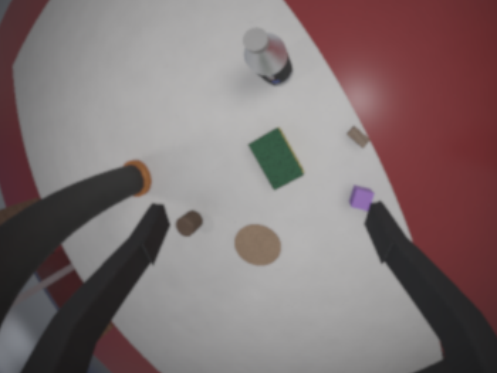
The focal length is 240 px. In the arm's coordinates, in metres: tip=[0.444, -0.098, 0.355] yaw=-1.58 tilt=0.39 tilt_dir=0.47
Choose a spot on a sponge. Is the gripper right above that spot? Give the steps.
Sponge: at (276, 158)
Spot straight below the gripper: (300, 149)
Error right in the image ≈ -0.040 m
Error up in the image ≈ -0.012 m
Image right, in the arm's axes = (cos(yaw), sin(yaw)) = (cos(-1.58), sin(-1.58)) = (-0.009, -1.000)
Image up, in the arm's axes = (-sin(yaw), cos(yaw)) = (1.000, -0.009)
Move = error right × image right + error up × image up = -0.040 × (-0.009, -1.000) + (-0.012) × (1.000, -0.009) = (-0.012, 0.040) m
New position = tip + move = (0.444, -0.098) + (-0.012, 0.040) = (0.432, -0.058) m
Distance to move = √((-0.012)² + 0.040²) = 0.042 m
Lined up (within 0.02 m)? 0.042 ≥ 0.02, so no
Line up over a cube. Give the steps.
Cube: at (361, 197)
Spot straight below the gripper: (300, 149)
Error right in the image ≈ 0.113 m
Error up in the image ≈ -0.080 m
Image right, in the arm's axes = (cos(yaw), sin(yaw)) = (cos(-1.58), sin(-1.58)) = (-0.009, -1.000)
Image up, in the arm's axes = (-sin(yaw), cos(yaw)) = (1.000, -0.009)
Move = error right × image right + error up × image up = 0.113 × (-0.009, -1.000) + (-0.080) × (1.000, -0.009) = (-0.081, -0.112) m
New position = tip + move = (0.444, -0.098) + (-0.081, -0.112) = (0.363, -0.210) m
Distance to move = √((-0.081)² + (-0.112)²) = 0.138 m
Lined up before the move (within 0.02 m)? 0.138 ≥ 0.02, so no
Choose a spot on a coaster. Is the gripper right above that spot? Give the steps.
Coaster: at (257, 244)
Spot straight below the gripper: (300, 149)
Error right in the image ≈ -0.083 m
Error up in the image ≈ -0.201 m
Image right, in the arm's axes = (cos(yaw), sin(yaw)) = (cos(-1.58), sin(-1.58)) = (-0.009, -1.000)
Image up, in the arm's axes = (-sin(yaw), cos(yaw)) = (1.000, -0.009)
Move = error right × image right + error up × image up = -0.083 × (-0.009, -1.000) + (-0.201) × (1.000, -0.009) = (-0.200, 0.085) m
New position = tip + move = (0.444, -0.098) + (-0.200, 0.085) = (0.244, -0.013) m
Distance to move = √((-0.200)² + 0.085²) = 0.217 m
Lined up (within 0.02 m)? 0.217 ≥ 0.02, so no
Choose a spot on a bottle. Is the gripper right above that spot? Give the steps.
Bottle: at (267, 57)
Spot straight below the gripper: (300, 149)
Error right in the image ≈ -0.032 m
Error up in the image ≈ 0.132 m
Image right, in the arm's axes = (cos(yaw), sin(yaw)) = (cos(-1.58), sin(-1.58)) = (-0.009, -1.000)
Image up, in the arm's axes = (-sin(yaw), cos(yaw)) = (1.000, -0.009)
Move = error right × image right + error up × image up = -0.032 × (-0.009, -1.000) + 0.132 × (1.000, -0.009) = (0.132, 0.031) m
New position = tip + move = (0.444, -0.098) + (0.132, 0.031) = (0.576, -0.067) m
Distance to move = √(0.132² + 0.031²) = 0.136 m
Lined up (within 0.02 m)? 0.136 ≥ 0.02, so no
